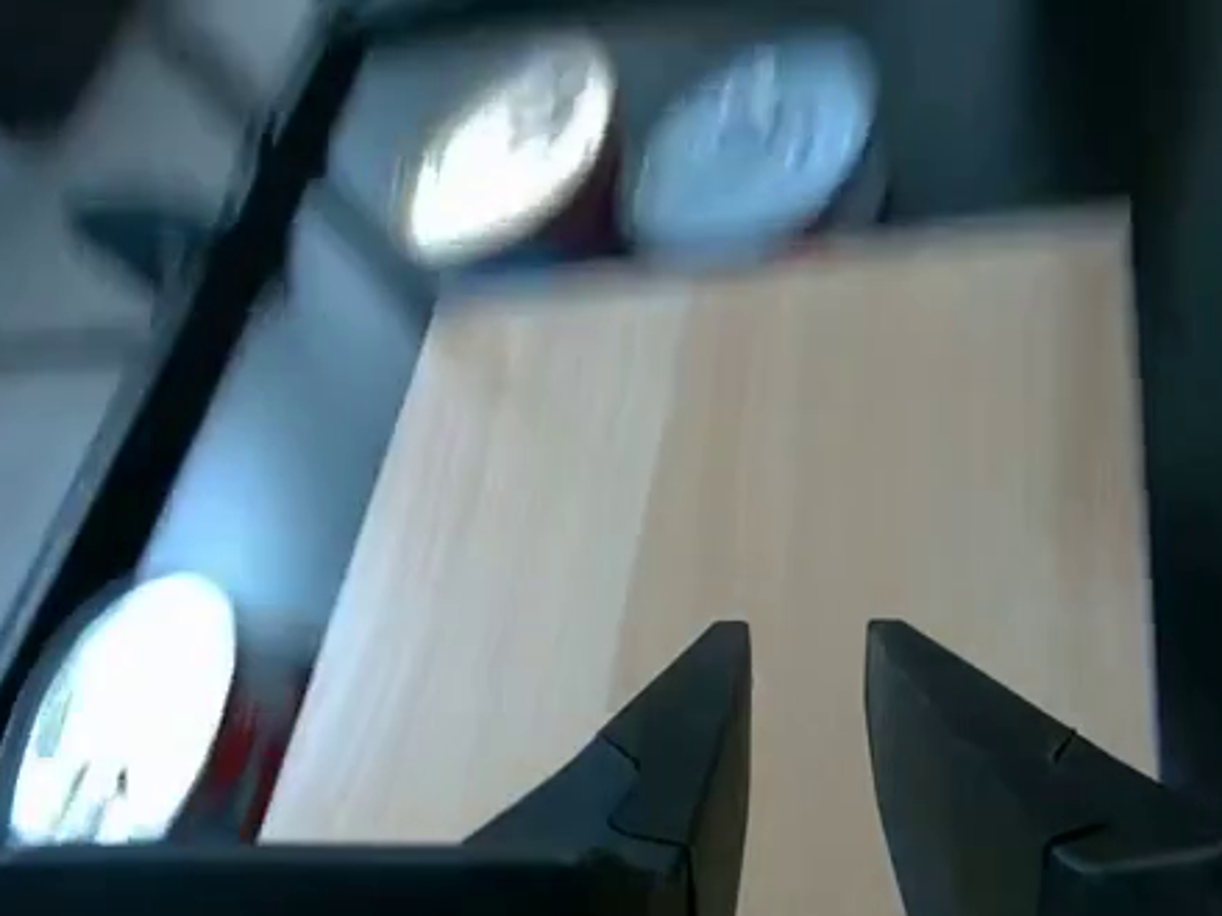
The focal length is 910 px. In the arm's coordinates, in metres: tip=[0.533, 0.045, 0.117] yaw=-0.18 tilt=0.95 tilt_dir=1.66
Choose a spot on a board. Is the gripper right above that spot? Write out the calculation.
Board: pixel (758, 419)
Going straight down, the gripper lands at: (937, 810)
Gap right in the picture ≈ -0.033 m
Gap up in the picture ≈ 0.098 m
Picture right, in the arm's axes = (cos(yaw), sin(yaw)) = (cos(-0.18), sin(-0.18)) = (0.984, -0.179)
Picture up, in the arm's axes = (-sin(yaw), cos(yaw)) = (0.179, 0.984)
Move = gap right × picture right + gap up × picture up = -0.033 × (0.984, -0.179) + 0.098 × (0.179, 0.984) = (-0.015, 0.102) m
Goal = tip + move = (0.533, 0.045) + (-0.015, 0.102) = (0.518, 0.147) m
Distance to move = √((-0.015)² + 0.102²) = 0.103 m
Lined up (within 0.02 m)? 0.103 ≥ 0.02, so no
